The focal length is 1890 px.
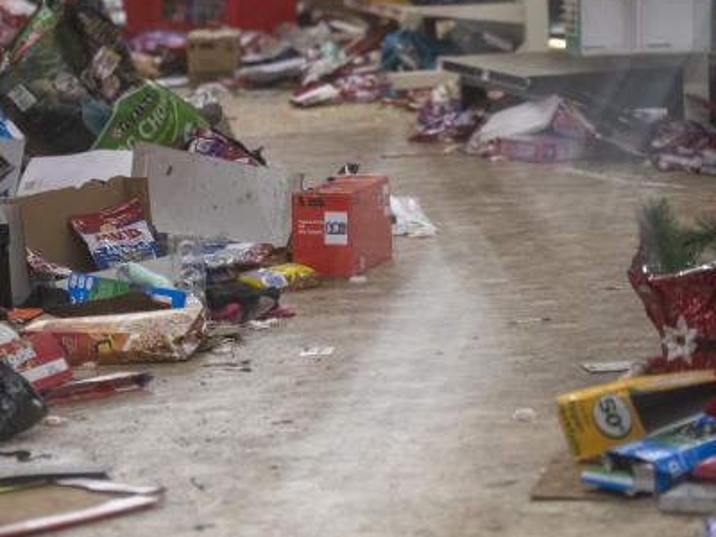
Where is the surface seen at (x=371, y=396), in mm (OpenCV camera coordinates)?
(37, 348, 5141)

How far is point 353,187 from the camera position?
670 centimetres

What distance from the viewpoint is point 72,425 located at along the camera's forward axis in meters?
4.98

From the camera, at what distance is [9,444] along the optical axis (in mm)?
4817

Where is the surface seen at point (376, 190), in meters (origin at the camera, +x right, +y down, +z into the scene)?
(0.07, -0.28, 6.81)

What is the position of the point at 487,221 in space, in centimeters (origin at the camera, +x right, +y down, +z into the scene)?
(52, -19, 761)

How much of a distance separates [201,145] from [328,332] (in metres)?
1.62

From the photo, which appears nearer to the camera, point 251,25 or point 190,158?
point 190,158

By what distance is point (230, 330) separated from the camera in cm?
600

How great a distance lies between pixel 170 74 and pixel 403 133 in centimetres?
338

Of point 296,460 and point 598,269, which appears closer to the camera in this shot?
point 296,460

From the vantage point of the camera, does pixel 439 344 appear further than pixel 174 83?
No

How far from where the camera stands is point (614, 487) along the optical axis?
4127mm

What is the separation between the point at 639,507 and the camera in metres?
4.04

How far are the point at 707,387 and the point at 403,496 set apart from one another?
753 millimetres

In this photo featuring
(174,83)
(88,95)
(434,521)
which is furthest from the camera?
(174,83)

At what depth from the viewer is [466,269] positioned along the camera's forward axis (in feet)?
22.1

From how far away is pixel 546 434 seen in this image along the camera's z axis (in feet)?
15.3

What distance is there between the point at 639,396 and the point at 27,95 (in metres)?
4.70

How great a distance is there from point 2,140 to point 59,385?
2.27m

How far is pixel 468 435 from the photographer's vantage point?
470 cm

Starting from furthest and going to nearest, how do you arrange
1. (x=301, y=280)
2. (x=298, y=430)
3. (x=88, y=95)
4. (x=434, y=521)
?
(x=88, y=95) > (x=301, y=280) > (x=298, y=430) > (x=434, y=521)

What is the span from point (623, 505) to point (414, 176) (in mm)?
4811
